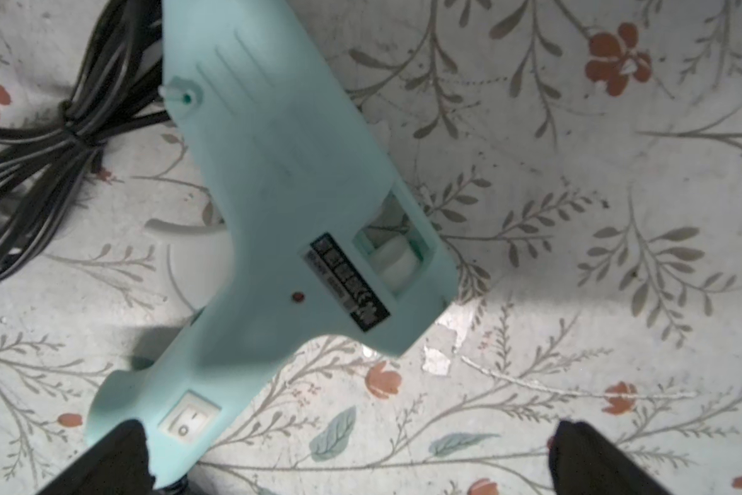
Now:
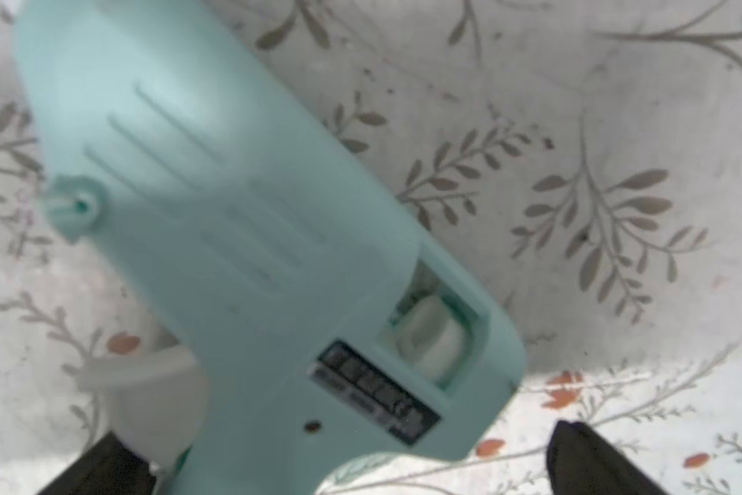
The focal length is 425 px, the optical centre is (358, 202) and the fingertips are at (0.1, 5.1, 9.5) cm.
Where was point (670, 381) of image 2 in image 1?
[713, 402]
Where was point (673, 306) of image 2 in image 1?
[711, 336]
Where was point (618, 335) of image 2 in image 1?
[665, 356]
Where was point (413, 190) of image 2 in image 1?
[507, 232]
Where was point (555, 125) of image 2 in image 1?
[610, 192]
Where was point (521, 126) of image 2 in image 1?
[585, 191]
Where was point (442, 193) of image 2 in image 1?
[527, 235]
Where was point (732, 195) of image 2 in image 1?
out of view
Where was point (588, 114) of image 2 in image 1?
[634, 185]
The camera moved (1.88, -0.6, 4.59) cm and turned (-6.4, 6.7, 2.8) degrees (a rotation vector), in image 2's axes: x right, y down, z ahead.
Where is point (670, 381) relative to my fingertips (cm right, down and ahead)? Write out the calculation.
Match in image 1: (713, 402)
Lens distortion: small
With the camera's turn undone = (713, 402) rotated by (6.4, -6.7, -2.8) degrees = (631, 319)
Parallax in y = 319 − 381 = -62 px
Pixels from centre = 319 − 202 = 117 px
Depth = (focal length × move down − pixels from centre × move ahead) / parallax = (425 × (-0.6) − 117 × 4.59) / (-62) = (-255 − 537.03) / (-62) = -792.03 / (-62) = 12.8 cm
Right of the camera ≈ 9.4 cm
Down from the camera ≈ 5.1 cm
From the fingertips = (right, down, depth) − fingertips = (9.4, 5.1, 12.8) − (0.1, 5.1, 9.5) = (9.3, 0.0, 3.3) cm
Would the fingertips close on that exact spot? no
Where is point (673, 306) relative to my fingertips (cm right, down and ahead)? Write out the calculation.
Match in image 1: (711, 336)
Lens distortion: small, but non-square pixels can throw off triangulation
Depth ≈ 11.1 cm
Right of the camera = (x − centre x) × depth / focal length = (673 − 358) × 11.1 / 425 = 8.2 cm
Down from the camera = (y − centre y) × depth / focal length = (306 − 202) × 11.1 / 425 = 2.7 cm
From the fingertips = (right, down, depth) − fingertips = (8.2, 2.7, 11.1) − (0.1, 5.1, 9.5) = (8.1, -2.4, 1.6) cm
Would the fingertips close on that exact spot? no
